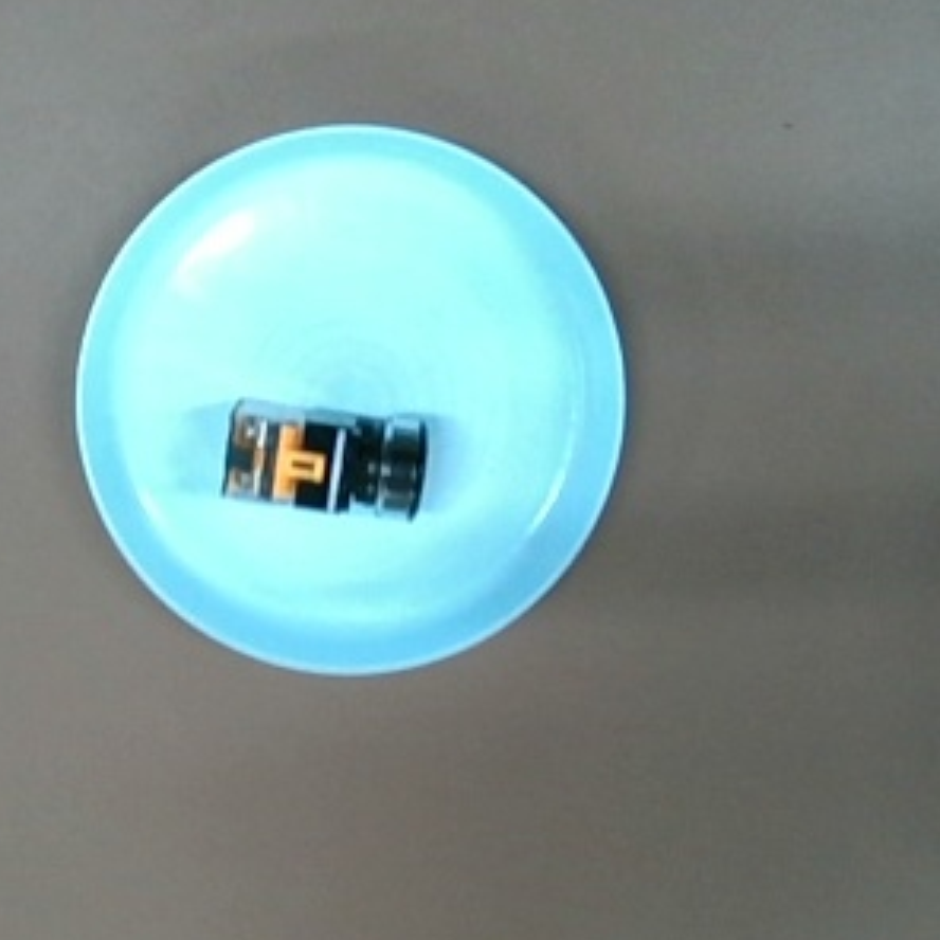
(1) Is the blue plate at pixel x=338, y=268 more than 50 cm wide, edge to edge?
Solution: No
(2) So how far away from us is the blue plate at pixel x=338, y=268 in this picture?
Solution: Somewhere near 417 mm.
